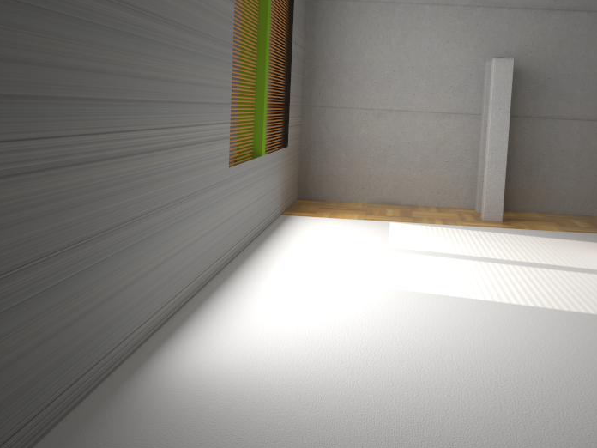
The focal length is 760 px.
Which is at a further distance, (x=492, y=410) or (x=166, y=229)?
(x=166, y=229)

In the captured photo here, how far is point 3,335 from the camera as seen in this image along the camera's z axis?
2229mm

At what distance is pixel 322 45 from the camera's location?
28.3ft

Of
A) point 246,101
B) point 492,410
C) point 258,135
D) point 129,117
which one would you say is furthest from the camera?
point 258,135

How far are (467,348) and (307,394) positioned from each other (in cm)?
98

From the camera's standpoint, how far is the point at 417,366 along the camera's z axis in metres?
3.31

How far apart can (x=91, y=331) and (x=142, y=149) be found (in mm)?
830

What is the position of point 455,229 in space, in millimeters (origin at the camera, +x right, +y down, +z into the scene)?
(1492, 53, 7115)

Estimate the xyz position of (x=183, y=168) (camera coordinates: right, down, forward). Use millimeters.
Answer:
(-588, -287, 3954)

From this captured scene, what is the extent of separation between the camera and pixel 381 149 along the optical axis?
873 centimetres

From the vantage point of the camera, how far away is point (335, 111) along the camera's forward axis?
8720 millimetres

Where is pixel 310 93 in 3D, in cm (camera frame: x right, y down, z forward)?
(13, -151, 873)

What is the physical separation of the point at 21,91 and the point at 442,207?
6.96 metres

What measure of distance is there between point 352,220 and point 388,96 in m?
1.96

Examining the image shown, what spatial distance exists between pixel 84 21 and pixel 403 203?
6505 mm

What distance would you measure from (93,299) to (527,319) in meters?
2.36

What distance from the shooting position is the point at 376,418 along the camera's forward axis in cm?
275

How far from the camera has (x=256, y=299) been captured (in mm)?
4340

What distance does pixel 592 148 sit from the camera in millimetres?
8418

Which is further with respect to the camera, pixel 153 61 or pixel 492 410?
pixel 153 61

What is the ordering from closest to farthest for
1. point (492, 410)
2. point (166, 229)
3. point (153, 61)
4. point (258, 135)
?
point (492, 410) → point (153, 61) → point (166, 229) → point (258, 135)

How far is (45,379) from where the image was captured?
2524 mm

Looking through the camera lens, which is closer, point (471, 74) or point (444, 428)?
point (444, 428)
